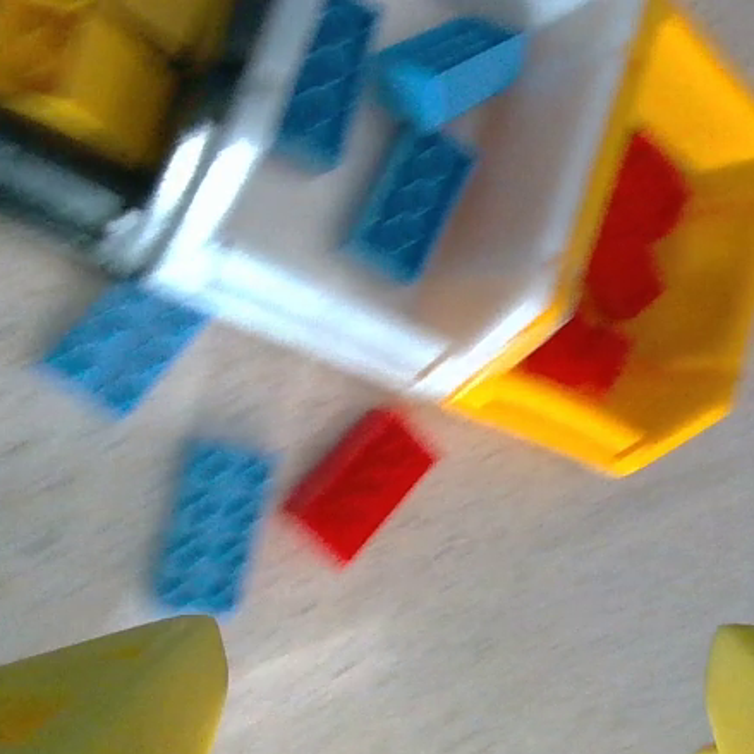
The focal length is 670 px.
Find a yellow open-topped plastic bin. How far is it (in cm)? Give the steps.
Pixel: (679, 95)
Edges: (563, 451), (748, 91)
Size in pixels = √((748 − 563)² + (451 − 91)²) = 405 px
True size ≈ 18.4 cm
Depth = focal length × true size / size in pixels = 670 × 18.4 / 405 = 30.4 cm
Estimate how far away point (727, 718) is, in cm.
8.7
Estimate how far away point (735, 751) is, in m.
0.084
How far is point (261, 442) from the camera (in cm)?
27.1
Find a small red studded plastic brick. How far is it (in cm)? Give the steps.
Pixel: (349, 493)
Edges: (313, 534), (412, 431)
Size in pixels = √((412 − 313)² + (534 − 431)²) = 143 px
True size ≈ 5.8 cm
Depth = focal length × true size / size in pixels = 670 × 5.8 / 143 = 27.2 cm
